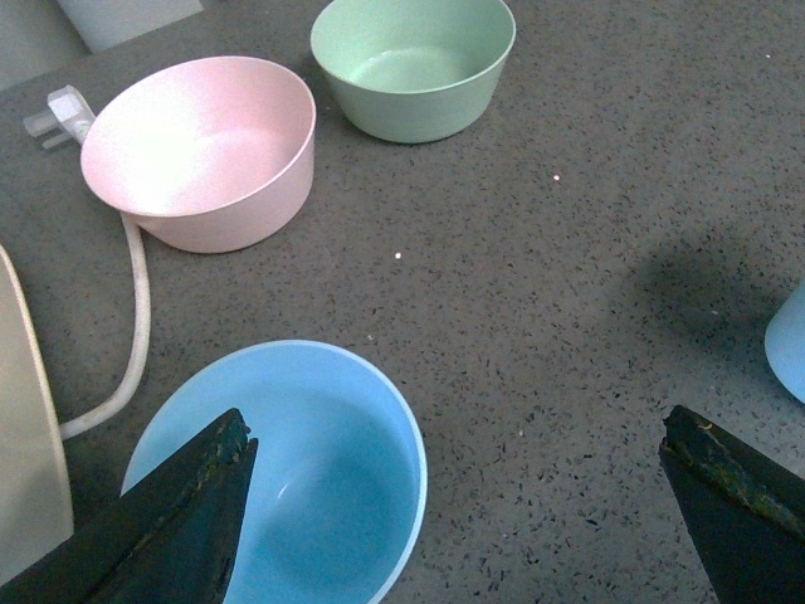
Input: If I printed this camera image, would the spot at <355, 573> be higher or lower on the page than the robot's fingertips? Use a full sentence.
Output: In the camera image, the spot at <355, 573> appears lower than the robot's fingertips.
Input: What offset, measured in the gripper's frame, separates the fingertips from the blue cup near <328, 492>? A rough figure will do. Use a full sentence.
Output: The TCP reaches the blue cup near <328, 492> after a tool-frame translation of 38 millimetres to the left, 95 millimetres down and 61 millimetres forward.
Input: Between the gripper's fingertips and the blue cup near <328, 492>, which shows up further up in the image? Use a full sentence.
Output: In the image, the gripper's fingertips appear further up.
